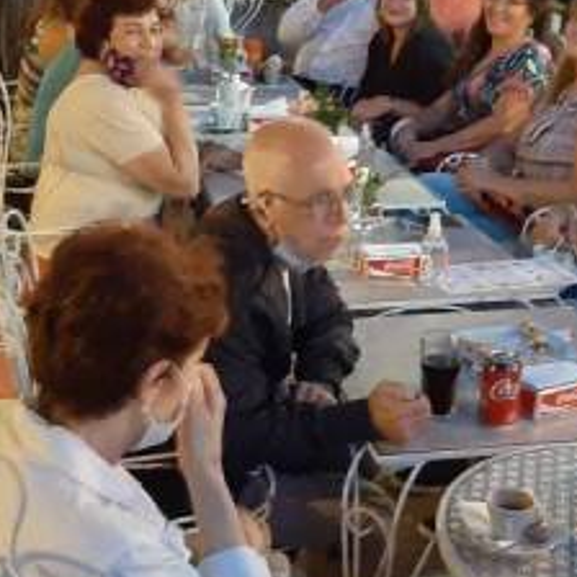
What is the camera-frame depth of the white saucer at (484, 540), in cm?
217.3
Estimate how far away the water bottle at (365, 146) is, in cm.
440.2
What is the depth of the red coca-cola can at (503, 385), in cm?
247.0
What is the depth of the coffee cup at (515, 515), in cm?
217.5
